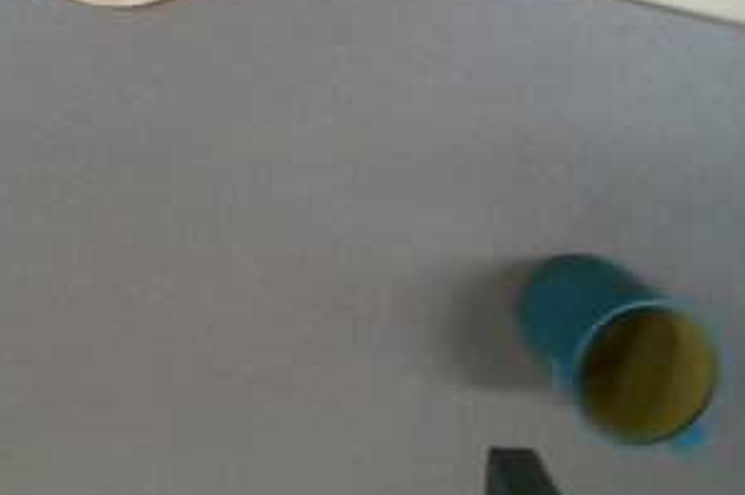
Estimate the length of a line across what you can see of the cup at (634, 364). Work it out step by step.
Real span ≈ 11.9 cm
Opposite edges: (521, 295), (706, 409)
Span in the image = √((706 − 521)² + (409 − 295)²) = 217 px
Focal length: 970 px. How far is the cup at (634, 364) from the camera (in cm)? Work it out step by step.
Depth = focal length × real span ÷ span in the image = 970 × 11.9 ÷ 217 = 53.2 cm
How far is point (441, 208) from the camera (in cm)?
59.0
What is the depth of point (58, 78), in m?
0.568
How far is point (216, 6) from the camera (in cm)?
56.6
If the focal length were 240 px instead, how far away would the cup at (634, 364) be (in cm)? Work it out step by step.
Depth = focal length × real span ÷ span in the image = 240 × 11.9 ÷ 217 = 13.2 cm
